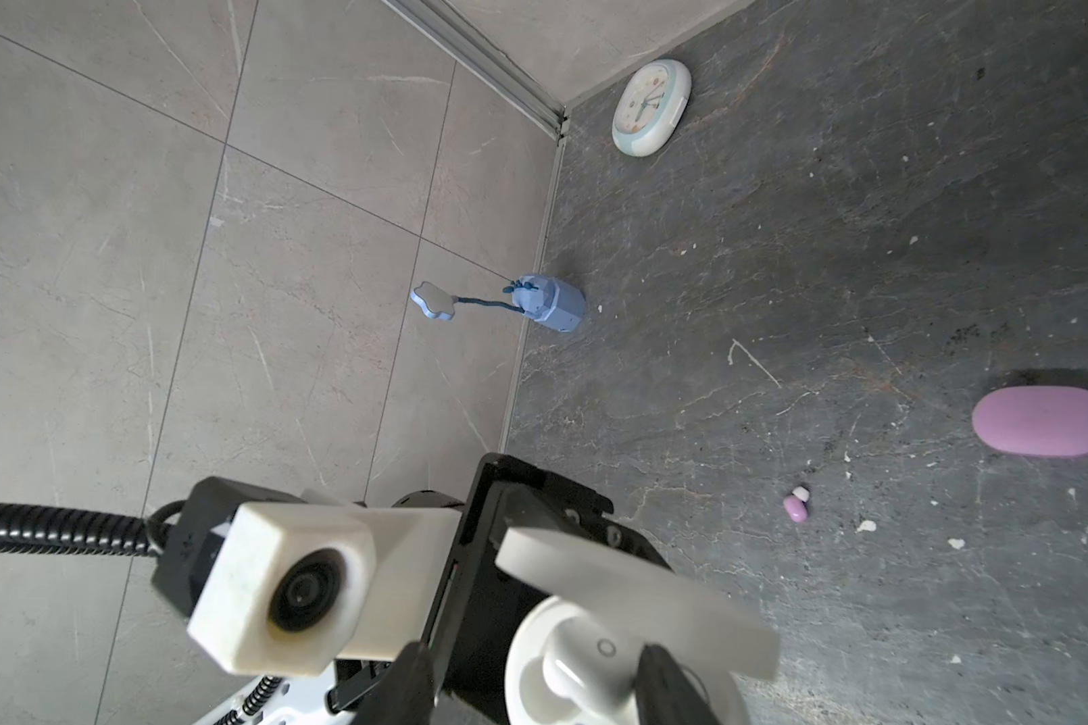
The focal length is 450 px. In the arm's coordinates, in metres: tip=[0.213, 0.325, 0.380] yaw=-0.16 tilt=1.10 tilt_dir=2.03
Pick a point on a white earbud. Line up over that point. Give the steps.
White earbud: at (588, 657)
Where the gripper would land: (585, 656)
Error right in the image ≈ 0.000 m
Error up in the image ≈ 0.000 m
Image right, in the arm's axes = (cos(yaw), sin(yaw)) = (cos(-0.16), sin(-0.16)) = (0.987, -0.159)
Image up, in the arm's axes = (-sin(yaw), cos(yaw)) = (0.159, 0.987)
Move = error right × image right + error up × image up = 0.000 × (0.987, -0.159) + 0.000 × (0.159, 0.987) = (0.000, 0.000) m
New position = tip + move = (0.213, 0.325) + (0.000, 0.000) = (0.213, 0.325) m
Distance to move = √(0.000² + 0.000²) = 0.000 m
Lined up before moving (within 0.02 m)? 0.000 < 0.02, so yes
